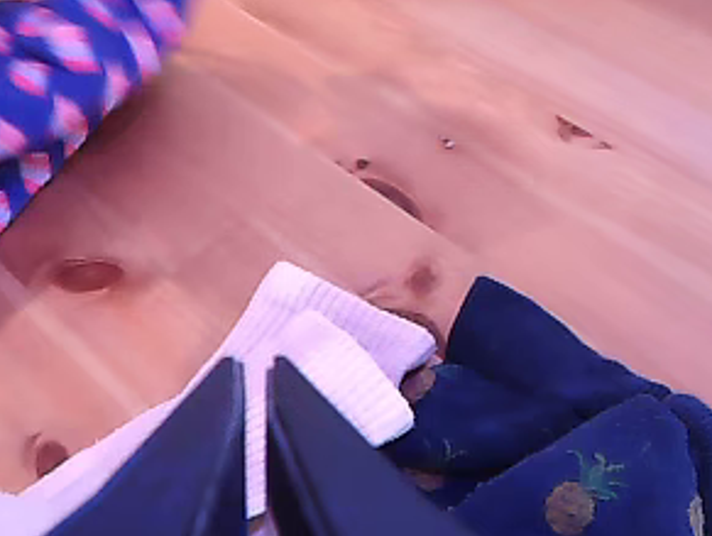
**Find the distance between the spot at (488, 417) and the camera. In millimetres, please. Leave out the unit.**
379

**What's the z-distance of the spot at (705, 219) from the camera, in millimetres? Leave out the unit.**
475

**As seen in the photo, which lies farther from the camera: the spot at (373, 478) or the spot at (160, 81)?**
spot at (160, 81)

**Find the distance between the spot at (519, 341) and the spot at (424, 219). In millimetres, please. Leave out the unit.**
90

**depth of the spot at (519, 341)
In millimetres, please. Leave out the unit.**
397

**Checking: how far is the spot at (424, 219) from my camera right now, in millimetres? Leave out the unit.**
470

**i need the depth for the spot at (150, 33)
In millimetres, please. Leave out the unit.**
476

